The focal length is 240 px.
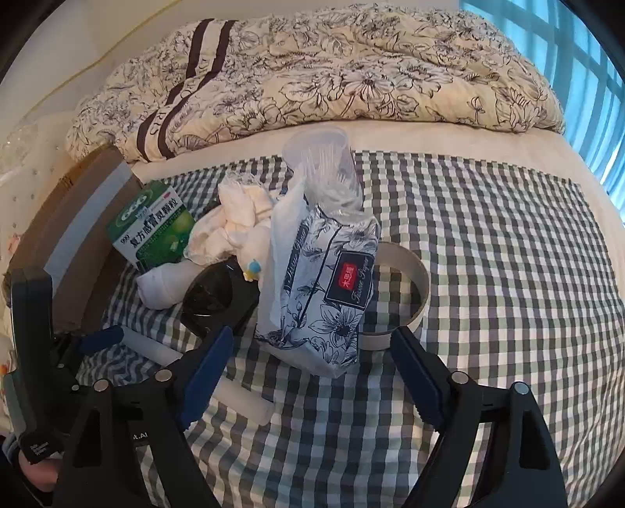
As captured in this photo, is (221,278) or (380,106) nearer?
(221,278)

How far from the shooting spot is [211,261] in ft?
0.628

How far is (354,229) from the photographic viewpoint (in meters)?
0.164

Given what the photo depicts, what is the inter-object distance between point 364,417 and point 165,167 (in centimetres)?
58.2

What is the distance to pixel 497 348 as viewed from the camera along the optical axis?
0.471 feet

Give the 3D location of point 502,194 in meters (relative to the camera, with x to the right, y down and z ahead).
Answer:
(0.239, -0.085, 0.225)

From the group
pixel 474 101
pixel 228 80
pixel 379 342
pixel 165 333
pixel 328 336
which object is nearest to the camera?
pixel 328 336

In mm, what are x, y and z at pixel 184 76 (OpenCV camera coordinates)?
(-405, -587, 510)

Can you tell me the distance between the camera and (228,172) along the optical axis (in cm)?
34.1

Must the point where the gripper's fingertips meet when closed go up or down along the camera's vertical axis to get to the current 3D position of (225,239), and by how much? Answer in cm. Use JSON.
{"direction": "up", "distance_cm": 5.6}

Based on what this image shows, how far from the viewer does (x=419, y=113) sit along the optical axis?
32.1cm

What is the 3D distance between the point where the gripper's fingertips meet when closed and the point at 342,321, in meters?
0.017

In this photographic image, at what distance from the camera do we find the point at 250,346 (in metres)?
0.190

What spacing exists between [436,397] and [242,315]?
6.26 inches

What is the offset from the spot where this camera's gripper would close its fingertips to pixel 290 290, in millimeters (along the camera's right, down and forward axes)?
(-13, -21, 0)

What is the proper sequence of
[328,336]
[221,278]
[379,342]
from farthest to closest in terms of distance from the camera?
[221,278] > [379,342] > [328,336]

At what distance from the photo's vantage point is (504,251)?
0.618 feet

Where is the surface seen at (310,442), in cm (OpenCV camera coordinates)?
(-0.2, 13.4, 14.3)

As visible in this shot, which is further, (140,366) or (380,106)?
(380,106)

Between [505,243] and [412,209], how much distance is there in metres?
0.112

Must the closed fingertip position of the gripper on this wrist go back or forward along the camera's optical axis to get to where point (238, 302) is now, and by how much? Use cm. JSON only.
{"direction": "forward", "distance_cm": 5.9}

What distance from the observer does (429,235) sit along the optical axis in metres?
0.210

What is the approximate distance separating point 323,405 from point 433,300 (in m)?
0.121

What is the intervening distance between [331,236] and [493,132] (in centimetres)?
40.9

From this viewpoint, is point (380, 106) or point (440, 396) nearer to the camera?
point (440, 396)

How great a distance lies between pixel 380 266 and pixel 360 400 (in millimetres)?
114

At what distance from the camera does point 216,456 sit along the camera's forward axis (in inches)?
5.01
